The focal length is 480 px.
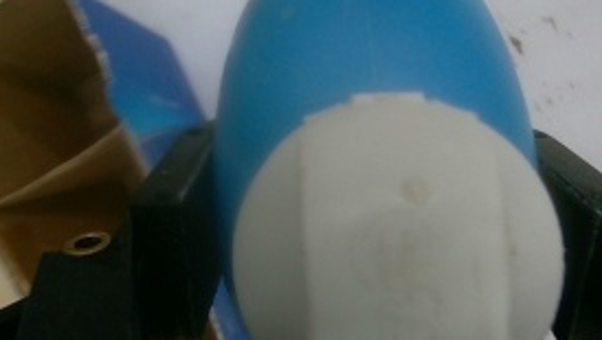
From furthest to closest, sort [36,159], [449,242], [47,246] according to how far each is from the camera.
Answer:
[36,159] → [47,246] → [449,242]

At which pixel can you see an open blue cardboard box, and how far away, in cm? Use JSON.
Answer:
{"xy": [47, 148], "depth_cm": 35.3}

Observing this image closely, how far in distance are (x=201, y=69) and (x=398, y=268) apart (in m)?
0.390

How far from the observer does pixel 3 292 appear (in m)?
0.474

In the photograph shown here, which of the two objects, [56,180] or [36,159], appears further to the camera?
[36,159]

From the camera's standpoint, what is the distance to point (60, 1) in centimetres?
28.8

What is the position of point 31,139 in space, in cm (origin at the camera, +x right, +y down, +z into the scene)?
(-18.9, -2.2, 33.8)

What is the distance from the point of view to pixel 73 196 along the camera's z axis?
33.9 centimetres

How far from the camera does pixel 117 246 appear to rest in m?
0.072

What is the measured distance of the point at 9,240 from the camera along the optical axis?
28.0 cm

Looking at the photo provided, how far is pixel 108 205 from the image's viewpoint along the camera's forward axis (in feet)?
1.255

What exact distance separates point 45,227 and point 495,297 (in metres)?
0.319

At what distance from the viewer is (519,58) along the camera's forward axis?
385 millimetres

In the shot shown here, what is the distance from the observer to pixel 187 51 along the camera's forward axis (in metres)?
0.418

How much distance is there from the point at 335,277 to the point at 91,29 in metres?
0.259

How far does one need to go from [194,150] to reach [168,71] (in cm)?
30.6

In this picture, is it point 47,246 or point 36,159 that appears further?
point 36,159

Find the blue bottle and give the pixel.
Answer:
[365,40]

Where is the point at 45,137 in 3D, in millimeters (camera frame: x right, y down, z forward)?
(-188, -25, 354)
